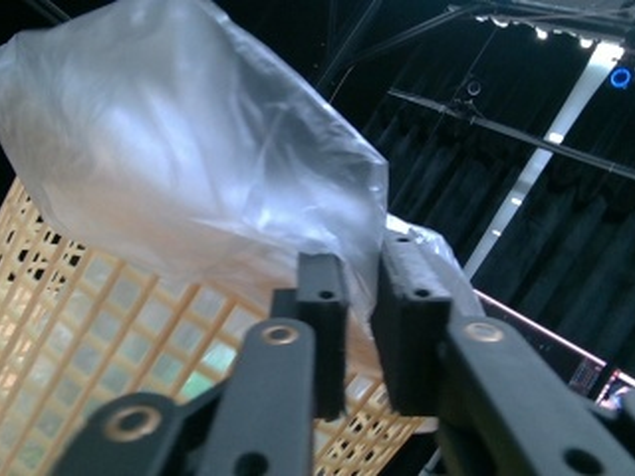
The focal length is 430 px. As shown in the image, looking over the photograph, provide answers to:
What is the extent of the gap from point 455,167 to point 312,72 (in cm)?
106.2

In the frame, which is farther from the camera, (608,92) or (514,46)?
(514,46)

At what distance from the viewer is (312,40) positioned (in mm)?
1785

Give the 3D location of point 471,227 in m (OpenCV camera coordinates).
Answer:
(0.815, -0.058, 2.281)

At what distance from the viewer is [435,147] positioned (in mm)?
2516

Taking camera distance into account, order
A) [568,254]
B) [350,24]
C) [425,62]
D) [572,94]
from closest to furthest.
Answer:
1. [350,24]
2. [568,254]
3. [572,94]
4. [425,62]

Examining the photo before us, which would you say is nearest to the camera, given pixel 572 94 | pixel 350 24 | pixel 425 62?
pixel 350 24

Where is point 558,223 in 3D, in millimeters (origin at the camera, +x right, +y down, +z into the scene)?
(1189, -74, 2115)

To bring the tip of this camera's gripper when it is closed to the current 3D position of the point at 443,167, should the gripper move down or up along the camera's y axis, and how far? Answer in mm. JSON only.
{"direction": "up", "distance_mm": 409}

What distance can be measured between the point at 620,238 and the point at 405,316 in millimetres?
2376

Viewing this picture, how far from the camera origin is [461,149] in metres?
2.451

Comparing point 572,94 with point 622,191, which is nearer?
point 622,191

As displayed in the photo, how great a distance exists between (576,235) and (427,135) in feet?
3.202

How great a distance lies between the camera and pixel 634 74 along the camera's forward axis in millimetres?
2066

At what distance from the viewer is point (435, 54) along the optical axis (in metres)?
2.683

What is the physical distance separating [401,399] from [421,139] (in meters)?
2.635

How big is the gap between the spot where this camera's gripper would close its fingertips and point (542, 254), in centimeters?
226.3

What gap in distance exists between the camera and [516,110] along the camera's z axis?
2369 millimetres

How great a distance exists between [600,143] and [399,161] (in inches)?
40.33

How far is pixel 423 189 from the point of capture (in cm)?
246.0

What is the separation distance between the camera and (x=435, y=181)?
2.451 m

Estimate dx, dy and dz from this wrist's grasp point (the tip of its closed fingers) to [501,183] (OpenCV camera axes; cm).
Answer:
(97.4, -29.9, 219.0)

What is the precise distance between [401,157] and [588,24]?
1197 millimetres

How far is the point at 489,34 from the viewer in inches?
100.91

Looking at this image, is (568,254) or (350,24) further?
(568,254)

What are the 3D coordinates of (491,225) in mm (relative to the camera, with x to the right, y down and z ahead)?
(905, -68, 2243)
